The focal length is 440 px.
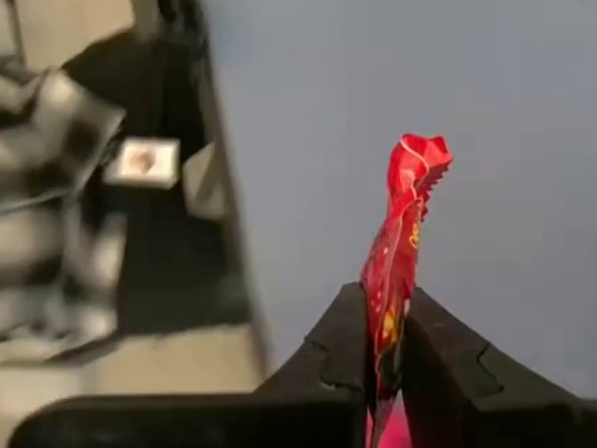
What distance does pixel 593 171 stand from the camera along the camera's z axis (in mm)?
231

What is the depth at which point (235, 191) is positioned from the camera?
1.223ft

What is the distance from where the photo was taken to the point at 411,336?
0.272 ft

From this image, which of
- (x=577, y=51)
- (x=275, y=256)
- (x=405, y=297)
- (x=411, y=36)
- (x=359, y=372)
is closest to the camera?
(x=359, y=372)

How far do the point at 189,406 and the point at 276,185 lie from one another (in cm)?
31.7

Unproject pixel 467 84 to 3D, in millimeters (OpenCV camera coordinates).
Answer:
(105, -87, 265)

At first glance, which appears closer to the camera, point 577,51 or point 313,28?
point 577,51

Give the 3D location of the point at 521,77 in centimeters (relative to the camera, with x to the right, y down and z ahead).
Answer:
(13.2, -8.7, 24.8)

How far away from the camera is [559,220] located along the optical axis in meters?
0.242

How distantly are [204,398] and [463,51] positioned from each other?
28.1 cm

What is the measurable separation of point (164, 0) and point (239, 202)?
0.158 meters

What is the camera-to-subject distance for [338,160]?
31.8 centimetres

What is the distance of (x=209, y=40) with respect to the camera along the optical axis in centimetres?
37.4

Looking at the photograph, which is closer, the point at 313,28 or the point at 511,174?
the point at 511,174

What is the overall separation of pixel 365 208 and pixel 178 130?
18.7 centimetres

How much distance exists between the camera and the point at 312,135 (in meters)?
0.329

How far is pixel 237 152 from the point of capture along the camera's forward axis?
0.368 meters

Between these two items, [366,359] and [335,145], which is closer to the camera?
[366,359]

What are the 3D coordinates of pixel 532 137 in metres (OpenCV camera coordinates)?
(0.138, -0.051, 0.247)

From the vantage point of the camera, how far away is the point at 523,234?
0.832 feet

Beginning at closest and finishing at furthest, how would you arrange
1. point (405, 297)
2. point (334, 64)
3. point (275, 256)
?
point (405, 297)
point (334, 64)
point (275, 256)

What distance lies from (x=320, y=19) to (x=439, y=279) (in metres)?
0.201

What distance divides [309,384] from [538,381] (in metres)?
0.032
